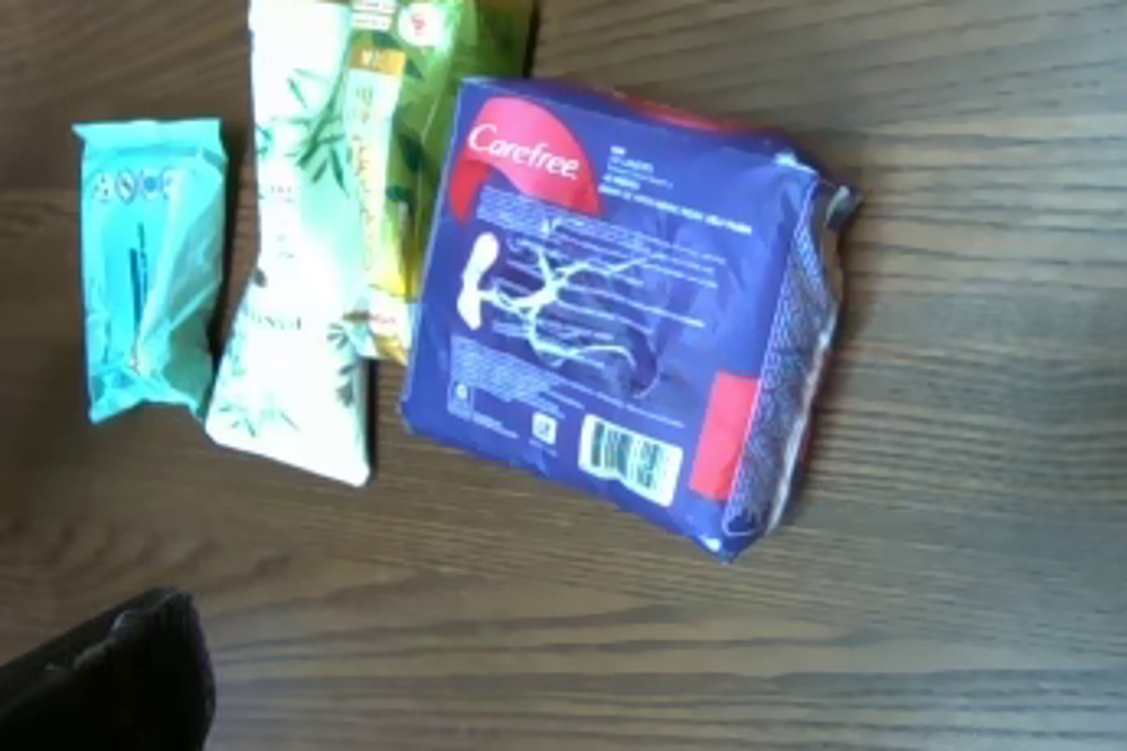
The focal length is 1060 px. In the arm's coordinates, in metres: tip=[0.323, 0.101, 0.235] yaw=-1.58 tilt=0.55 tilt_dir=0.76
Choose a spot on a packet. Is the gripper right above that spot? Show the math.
Packet: pixel (148, 161)
Spot straight below the gripper: (1032, 340)
Offset right in the picture ≈ -0.357 m
Offset up in the picture ≈ 0.060 m
Picture right, in the arm's axes = (cos(yaw), sin(yaw)) = (cos(-1.58), sin(-1.58)) = (-0.009, -1.000)
Picture up, in the arm's axes = (-sin(yaw), cos(yaw)) = (1.000, -0.009)
Move = offset right * picture right + offset up * picture up = -0.357 * (-0.009, -1.000) + 0.060 * (1.000, -0.009) = (0.063, 0.356) m
New position = tip + move = (0.323, 0.101) + (0.063, 0.356) = (0.386, 0.457) m
Distance to move = sqrt(0.063^2 + 0.356^2) = 0.362 m
Lined up (within 0.02 m)? 0.362 >= 0.02, so no
